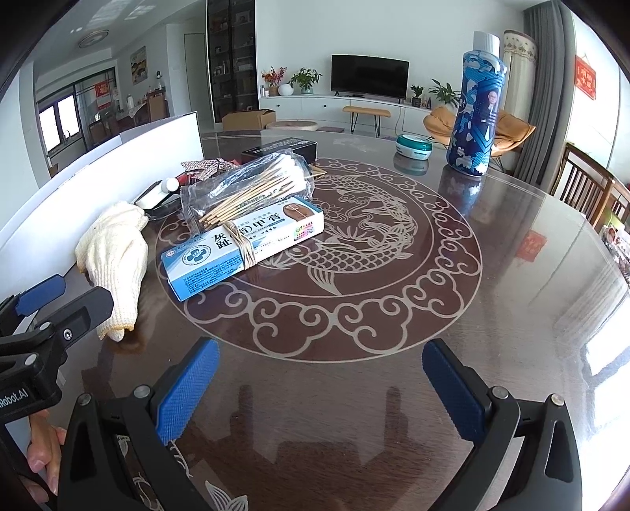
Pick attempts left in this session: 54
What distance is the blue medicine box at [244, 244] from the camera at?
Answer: approx. 7.0 in
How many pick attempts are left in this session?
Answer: There are 54 pick attempts left in this session.
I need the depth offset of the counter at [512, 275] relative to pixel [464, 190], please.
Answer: approx. -5.1 in
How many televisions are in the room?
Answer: Just one.
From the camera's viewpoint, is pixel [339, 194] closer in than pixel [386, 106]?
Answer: yes
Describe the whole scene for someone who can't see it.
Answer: A glossy dark table with a round decorative pattern fills the foreground, holding a glove, a box, a bag of wooden sticks, a tall bottle and a few other items. Behind it is a bright living room with a television on a wall, a long white cabinet, potted plants and a tan chair. Black gripper jaws with blue pads reach in from the bottom of the view.
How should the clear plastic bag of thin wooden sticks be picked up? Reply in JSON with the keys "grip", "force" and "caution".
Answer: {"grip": "close the jaws around the bag and the bundle of sticks together", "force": "gentle", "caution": "keep it level so the sticks don't slide out, and avoid snapping them"}
